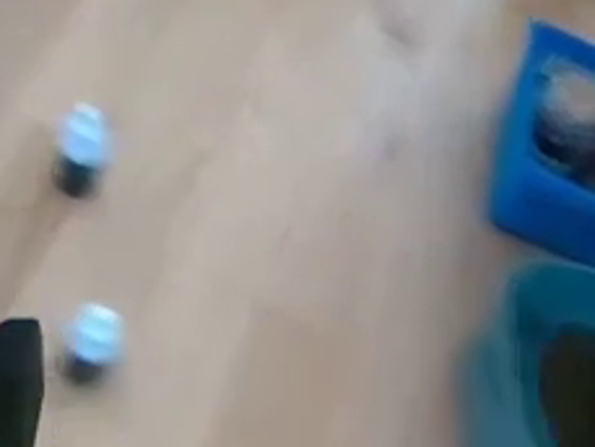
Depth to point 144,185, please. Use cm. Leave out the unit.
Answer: 39.3
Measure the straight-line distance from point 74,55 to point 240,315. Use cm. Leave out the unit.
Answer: 16.1
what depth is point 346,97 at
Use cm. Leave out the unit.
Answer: 47.2
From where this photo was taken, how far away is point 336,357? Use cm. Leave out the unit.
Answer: 37.8
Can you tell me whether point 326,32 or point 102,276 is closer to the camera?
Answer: point 102,276
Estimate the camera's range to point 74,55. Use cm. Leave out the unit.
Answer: 42.1
